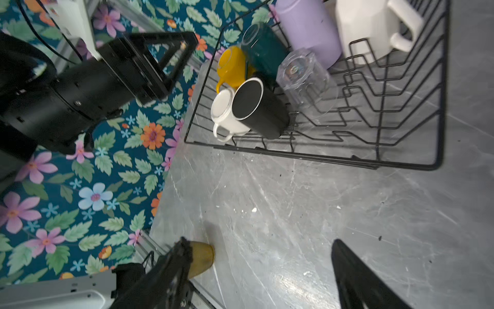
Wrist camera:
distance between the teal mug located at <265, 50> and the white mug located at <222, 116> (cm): 15.1
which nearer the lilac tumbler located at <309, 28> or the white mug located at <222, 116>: lilac tumbler
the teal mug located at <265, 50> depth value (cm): 33.8
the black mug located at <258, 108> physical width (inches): 3.0
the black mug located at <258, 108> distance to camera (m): 0.294
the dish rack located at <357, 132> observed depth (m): 0.297
